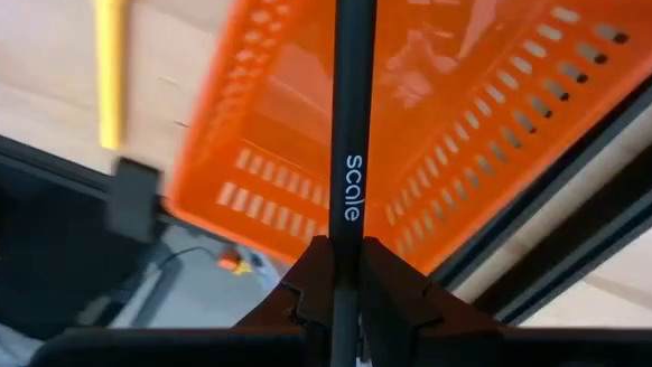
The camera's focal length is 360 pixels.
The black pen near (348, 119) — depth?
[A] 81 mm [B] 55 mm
A
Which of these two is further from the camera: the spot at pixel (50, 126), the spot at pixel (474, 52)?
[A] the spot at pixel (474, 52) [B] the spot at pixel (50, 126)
B
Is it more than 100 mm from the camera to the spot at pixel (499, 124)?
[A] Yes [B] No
A
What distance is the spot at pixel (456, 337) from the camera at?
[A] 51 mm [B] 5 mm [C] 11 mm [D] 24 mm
A
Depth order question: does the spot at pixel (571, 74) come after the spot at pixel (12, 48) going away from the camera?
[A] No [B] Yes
A
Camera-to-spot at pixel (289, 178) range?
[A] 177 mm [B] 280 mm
A
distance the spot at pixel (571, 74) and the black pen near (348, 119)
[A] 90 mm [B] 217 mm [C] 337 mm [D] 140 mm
A
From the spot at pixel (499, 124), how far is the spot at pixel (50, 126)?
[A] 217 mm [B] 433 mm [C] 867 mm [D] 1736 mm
A
